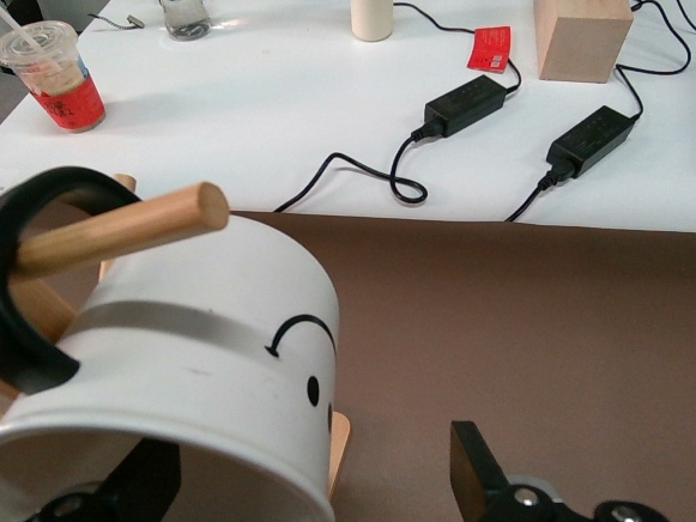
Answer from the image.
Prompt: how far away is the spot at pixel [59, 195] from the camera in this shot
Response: approximately 12.2 cm

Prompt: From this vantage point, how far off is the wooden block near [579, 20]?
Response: approximately 60.3 cm

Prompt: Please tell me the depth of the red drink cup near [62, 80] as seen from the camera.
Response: approximately 59.2 cm

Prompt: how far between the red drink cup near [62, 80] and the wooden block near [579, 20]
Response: approximately 67.7 cm

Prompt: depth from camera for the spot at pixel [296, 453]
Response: approximately 11.5 cm

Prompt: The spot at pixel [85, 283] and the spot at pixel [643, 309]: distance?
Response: approximately 55.9 cm

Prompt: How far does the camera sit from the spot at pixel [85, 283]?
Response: approximately 48.6 cm

